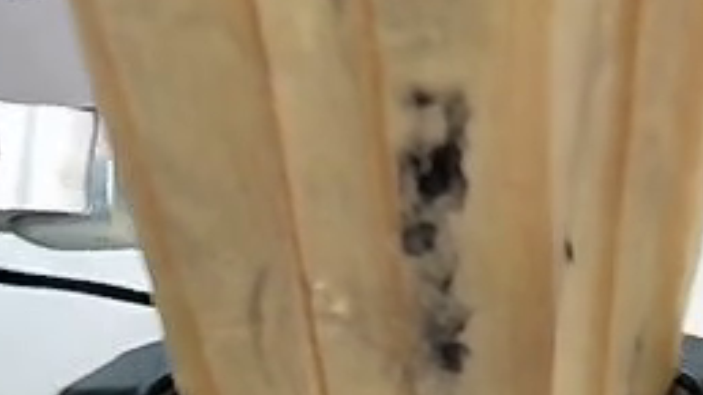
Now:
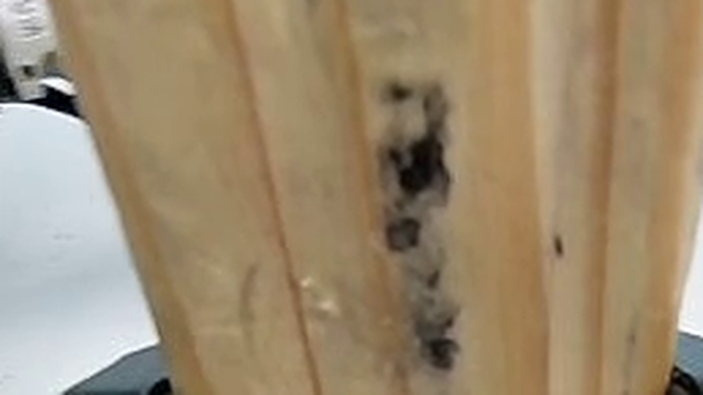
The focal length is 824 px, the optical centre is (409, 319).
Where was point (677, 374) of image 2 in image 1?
on the gripper
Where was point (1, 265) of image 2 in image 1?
out of view
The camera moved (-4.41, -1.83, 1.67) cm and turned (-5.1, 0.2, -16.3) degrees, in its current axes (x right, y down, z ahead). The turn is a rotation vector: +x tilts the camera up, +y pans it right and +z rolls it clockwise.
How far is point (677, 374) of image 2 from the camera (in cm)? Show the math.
In image 1: it moves with the camera, so can't triangulate
Depth by eye ≈ 7.4 cm
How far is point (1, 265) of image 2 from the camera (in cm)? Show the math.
In image 1: out of view, so can't triangulate
Depth by eye ≈ 41.0 cm
